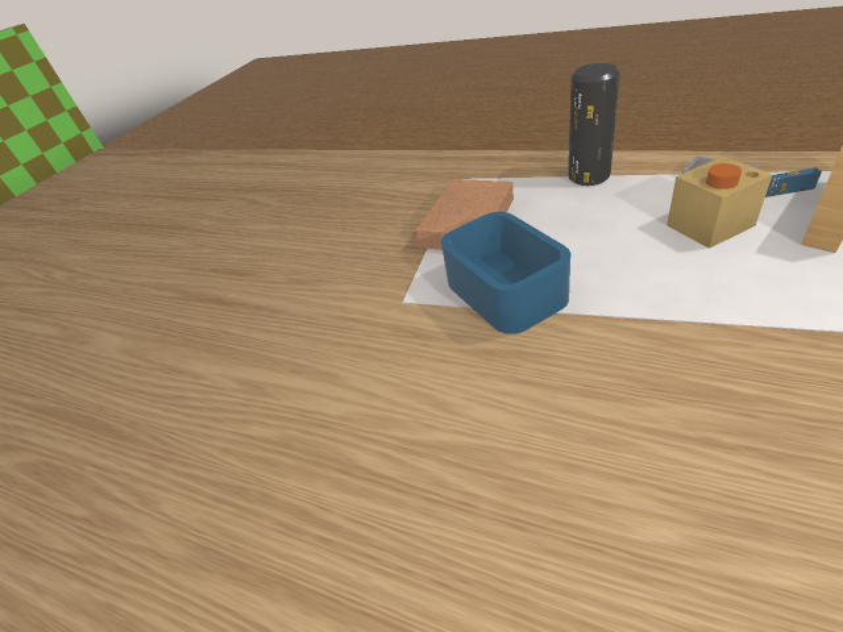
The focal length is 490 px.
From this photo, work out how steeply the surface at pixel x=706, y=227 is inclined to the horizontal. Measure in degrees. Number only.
89
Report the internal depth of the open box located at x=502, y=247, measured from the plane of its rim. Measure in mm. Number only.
46
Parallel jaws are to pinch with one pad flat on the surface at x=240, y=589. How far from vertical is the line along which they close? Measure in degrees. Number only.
0
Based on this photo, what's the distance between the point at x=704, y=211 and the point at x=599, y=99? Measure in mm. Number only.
174
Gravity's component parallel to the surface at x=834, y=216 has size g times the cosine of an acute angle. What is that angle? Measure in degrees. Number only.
0
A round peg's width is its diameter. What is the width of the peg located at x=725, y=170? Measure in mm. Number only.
28
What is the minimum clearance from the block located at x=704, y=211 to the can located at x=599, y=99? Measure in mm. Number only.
115
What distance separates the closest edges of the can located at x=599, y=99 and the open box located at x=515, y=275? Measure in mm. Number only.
162
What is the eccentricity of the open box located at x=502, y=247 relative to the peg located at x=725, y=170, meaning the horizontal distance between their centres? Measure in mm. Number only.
226
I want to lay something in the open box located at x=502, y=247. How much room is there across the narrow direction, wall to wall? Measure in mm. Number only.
70
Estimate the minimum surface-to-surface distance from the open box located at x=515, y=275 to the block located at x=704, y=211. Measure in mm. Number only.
154
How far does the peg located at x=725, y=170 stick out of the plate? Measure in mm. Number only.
13
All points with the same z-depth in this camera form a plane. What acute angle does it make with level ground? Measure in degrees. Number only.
48
